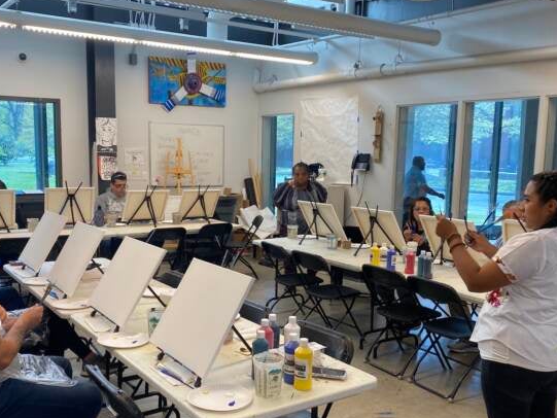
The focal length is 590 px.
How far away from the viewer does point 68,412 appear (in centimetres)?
269

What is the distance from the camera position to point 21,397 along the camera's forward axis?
2.57m

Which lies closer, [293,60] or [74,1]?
[74,1]

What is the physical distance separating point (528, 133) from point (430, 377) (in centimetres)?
353

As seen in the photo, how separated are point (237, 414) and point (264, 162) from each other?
29.0 feet

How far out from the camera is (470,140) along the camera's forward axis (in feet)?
24.0

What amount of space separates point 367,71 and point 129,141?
3.86 meters

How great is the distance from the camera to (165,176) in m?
9.77

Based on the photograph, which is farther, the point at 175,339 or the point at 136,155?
the point at 136,155

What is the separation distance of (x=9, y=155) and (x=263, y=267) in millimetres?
4152

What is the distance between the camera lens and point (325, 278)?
24.2ft

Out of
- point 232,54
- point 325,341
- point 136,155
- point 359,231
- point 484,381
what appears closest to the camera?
point 484,381

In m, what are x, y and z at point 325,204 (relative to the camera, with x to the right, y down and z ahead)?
(0.46, -0.04, 5.80)

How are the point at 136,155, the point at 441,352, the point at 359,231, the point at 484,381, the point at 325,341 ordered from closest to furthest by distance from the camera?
the point at 484,381
the point at 325,341
the point at 441,352
the point at 359,231
the point at 136,155

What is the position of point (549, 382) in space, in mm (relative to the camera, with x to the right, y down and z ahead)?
(1046, 671, 2281)

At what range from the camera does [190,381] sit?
2.33m

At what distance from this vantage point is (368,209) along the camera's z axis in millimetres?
5466

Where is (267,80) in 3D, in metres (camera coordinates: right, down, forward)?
(-0.20, -2.21, 10.40)

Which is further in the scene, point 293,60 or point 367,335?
point 293,60

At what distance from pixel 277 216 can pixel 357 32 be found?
7.37 feet

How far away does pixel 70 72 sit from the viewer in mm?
8998

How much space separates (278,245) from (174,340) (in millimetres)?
3416

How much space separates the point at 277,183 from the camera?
10628 mm
